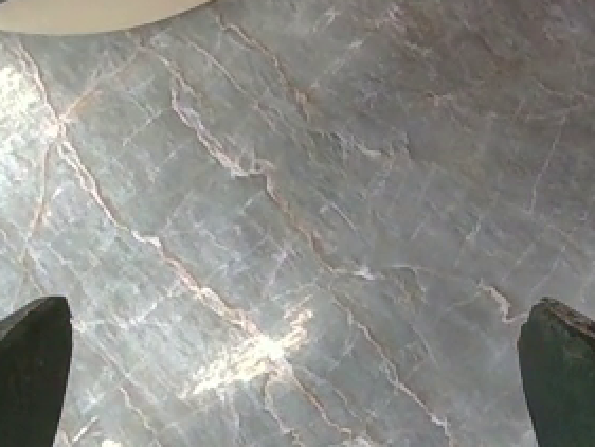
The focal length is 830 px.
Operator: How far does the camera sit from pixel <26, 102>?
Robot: 27.5 cm
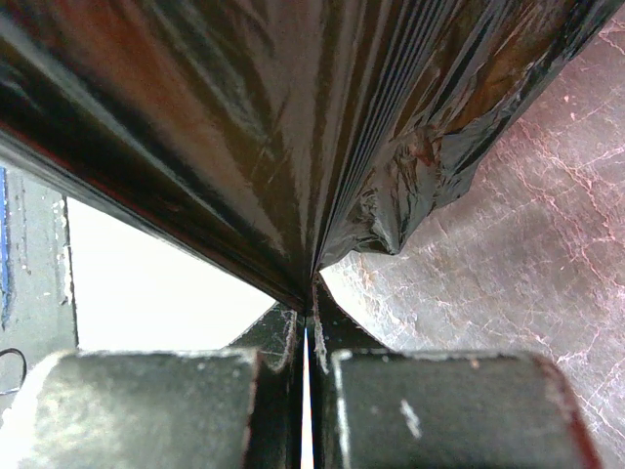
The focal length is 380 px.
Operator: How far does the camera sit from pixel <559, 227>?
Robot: 19.8 cm
